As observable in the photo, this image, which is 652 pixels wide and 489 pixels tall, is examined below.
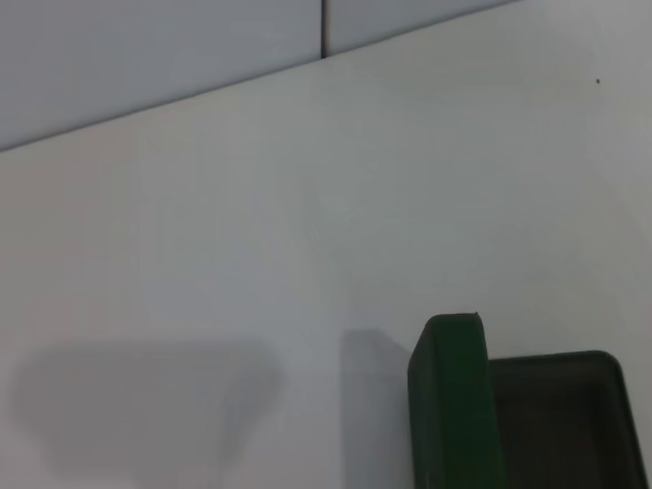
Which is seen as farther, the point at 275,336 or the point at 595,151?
the point at 595,151

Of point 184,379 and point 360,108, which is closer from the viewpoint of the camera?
point 184,379

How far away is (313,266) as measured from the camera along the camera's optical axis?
0.289 meters

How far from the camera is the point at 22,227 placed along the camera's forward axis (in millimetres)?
299

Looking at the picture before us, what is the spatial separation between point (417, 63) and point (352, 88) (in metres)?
0.040

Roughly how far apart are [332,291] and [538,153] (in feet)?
0.425

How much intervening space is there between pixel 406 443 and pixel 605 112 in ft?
0.669

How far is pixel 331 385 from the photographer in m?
0.263

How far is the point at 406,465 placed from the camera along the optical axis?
248mm

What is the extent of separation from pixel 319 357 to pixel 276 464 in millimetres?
47

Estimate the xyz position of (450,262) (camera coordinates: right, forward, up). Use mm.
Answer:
(61, 289, -7)

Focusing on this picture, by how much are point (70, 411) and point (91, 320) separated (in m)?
0.040

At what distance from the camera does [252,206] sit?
30.4 cm

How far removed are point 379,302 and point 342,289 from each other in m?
0.018

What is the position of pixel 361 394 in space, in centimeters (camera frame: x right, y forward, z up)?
(1.8, 26.1, -6.2)

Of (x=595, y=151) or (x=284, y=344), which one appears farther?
(x=595, y=151)

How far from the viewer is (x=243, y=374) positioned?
0.871 feet

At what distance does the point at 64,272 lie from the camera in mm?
288

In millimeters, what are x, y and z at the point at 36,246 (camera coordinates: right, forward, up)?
(-133, 295, 1)

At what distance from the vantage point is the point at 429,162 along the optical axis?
31.5cm

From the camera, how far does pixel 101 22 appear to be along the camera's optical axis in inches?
11.14
